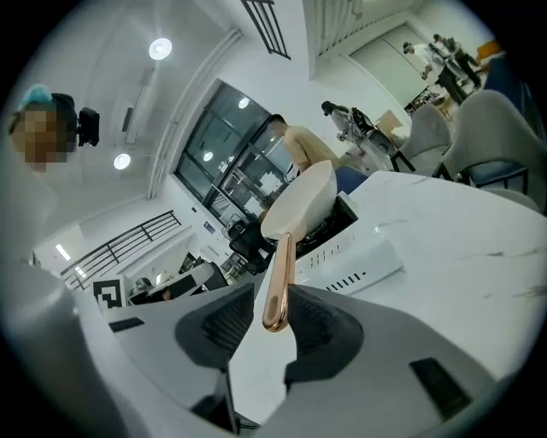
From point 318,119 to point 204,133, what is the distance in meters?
3.23

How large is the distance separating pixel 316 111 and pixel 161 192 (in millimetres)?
5792

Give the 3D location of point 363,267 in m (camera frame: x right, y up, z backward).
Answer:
(0.155, -0.077, -0.183)

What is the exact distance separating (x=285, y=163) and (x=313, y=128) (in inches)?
41.01

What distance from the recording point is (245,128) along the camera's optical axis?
291.6cm

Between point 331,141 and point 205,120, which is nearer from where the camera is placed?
point 331,141

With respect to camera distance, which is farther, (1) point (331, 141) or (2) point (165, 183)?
(2) point (165, 183)

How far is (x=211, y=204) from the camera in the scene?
4157 mm

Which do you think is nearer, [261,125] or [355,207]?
[355,207]

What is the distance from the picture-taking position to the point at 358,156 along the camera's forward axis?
1.91 meters

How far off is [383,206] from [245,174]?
352.5cm

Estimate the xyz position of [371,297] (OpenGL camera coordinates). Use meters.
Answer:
(0.178, -0.135, -0.176)

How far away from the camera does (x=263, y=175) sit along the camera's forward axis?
3306mm

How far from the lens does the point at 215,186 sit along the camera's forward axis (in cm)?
371.2

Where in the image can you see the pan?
(302, 205)

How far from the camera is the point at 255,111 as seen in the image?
2675 mm

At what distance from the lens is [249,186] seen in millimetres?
3528

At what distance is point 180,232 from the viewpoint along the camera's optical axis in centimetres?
404.1
